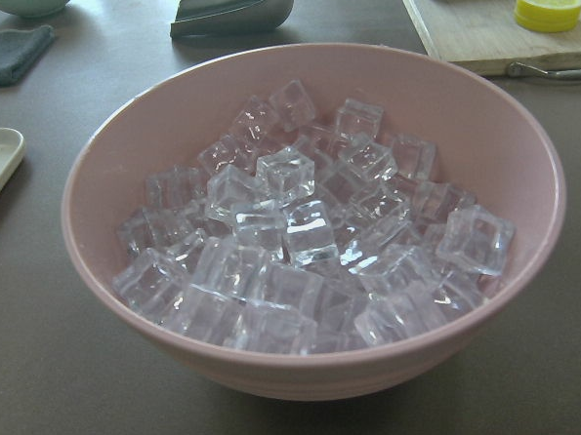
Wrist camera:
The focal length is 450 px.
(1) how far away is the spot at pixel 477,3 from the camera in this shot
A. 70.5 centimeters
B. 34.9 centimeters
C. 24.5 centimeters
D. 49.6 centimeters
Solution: D. 49.6 centimeters
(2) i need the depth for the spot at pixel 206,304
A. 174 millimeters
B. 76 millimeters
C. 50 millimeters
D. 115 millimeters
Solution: A. 174 millimeters
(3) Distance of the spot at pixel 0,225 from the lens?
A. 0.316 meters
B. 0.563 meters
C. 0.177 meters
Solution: A. 0.316 meters
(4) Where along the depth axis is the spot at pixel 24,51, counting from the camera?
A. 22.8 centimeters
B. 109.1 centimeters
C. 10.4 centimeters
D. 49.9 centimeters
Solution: D. 49.9 centimeters
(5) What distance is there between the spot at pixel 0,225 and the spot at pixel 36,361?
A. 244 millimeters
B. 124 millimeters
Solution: B. 124 millimeters
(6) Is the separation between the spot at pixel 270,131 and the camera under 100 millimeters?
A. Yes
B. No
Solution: B. No
